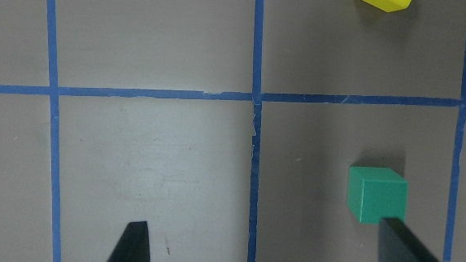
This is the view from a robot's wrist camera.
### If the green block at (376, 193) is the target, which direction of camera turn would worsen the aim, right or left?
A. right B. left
B.

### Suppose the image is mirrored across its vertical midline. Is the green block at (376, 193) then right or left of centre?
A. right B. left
B.

